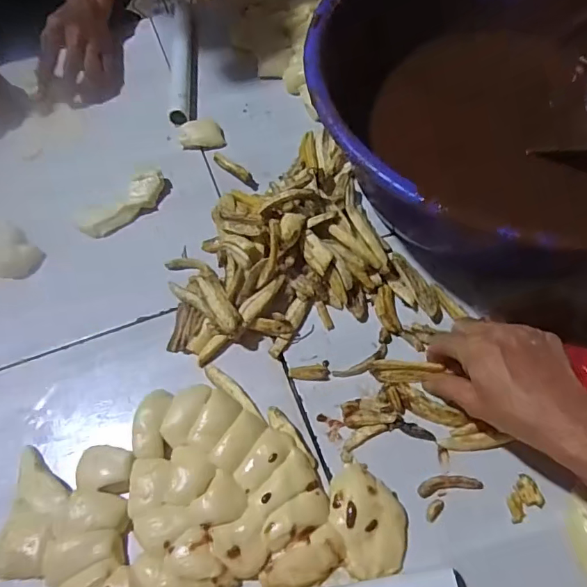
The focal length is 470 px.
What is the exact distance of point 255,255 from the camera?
0.468 metres

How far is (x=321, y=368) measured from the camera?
1.434 ft

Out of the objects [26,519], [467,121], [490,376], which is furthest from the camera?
[467,121]

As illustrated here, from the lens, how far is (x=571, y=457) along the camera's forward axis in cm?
30.6

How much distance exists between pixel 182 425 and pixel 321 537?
0.480 feet

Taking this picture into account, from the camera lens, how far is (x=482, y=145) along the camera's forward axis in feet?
1.503

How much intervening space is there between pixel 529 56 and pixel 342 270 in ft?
1.238

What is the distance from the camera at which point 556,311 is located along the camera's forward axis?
0.440m

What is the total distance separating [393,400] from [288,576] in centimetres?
16.2

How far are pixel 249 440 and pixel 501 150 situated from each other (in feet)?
1.165

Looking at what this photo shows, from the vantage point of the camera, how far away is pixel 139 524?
0.371 metres

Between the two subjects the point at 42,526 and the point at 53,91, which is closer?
the point at 42,526

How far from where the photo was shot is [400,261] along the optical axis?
48.7 centimetres

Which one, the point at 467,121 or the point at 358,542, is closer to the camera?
the point at 358,542

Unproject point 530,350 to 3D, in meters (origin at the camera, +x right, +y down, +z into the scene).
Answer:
(0.175, 0.042, 0.348)

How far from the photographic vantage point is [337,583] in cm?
36.1

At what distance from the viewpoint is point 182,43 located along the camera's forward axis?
658 millimetres

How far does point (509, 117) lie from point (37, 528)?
541mm

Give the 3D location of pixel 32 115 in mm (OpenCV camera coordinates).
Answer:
(-340, -232, 615)

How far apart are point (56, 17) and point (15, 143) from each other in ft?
0.549

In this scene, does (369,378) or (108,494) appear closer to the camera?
(108,494)

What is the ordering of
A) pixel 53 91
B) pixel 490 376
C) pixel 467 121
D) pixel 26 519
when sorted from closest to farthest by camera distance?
pixel 490 376, pixel 26 519, pixel 467 121, pixel 53 91

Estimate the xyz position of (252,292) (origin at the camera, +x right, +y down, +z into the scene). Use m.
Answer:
(-0.041, -0.001, 0.464)
